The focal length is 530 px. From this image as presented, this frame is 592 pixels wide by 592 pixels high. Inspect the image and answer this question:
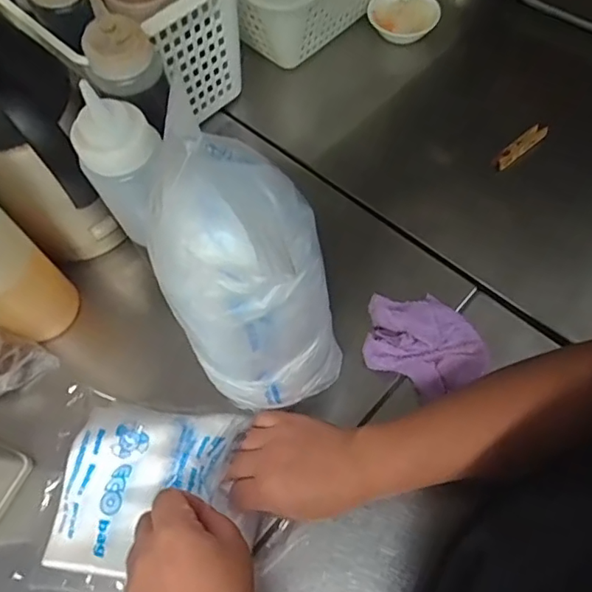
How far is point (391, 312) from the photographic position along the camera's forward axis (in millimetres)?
472

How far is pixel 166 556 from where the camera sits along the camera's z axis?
30.1 centimetres

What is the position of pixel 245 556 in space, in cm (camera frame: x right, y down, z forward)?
(-3.0, 15.9, 31.7)

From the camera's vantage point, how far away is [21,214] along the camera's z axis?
485 millimetres

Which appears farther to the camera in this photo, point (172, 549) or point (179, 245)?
point (172, 549)

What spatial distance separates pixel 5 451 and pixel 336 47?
599mm

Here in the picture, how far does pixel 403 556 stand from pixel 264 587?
0.362 feet

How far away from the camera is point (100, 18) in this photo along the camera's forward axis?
1.373 feet

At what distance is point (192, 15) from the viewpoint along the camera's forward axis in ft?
1.682

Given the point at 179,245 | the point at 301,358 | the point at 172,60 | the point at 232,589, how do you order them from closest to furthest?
the point at 179,245 < the point at 232,589 < the point at 301,358 < the point at 172,60

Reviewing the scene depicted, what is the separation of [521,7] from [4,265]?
669 millimetres

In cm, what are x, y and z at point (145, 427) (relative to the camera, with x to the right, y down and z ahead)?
(-12.4, 11.0, 44.3)

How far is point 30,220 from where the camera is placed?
0.493m

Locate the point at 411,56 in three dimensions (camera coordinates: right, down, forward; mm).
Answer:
(150, -307, 693)

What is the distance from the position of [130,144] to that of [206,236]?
0.183m

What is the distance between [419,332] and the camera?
0.453m

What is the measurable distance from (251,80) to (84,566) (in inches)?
22.27

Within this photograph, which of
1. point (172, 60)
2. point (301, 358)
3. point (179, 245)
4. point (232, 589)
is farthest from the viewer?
point (172, 60)

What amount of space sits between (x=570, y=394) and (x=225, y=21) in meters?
0.471

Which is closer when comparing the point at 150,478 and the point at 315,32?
the point at 150,478

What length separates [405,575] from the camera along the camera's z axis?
392mm

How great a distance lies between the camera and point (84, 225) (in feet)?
1.661

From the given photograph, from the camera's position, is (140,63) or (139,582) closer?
(139,582)
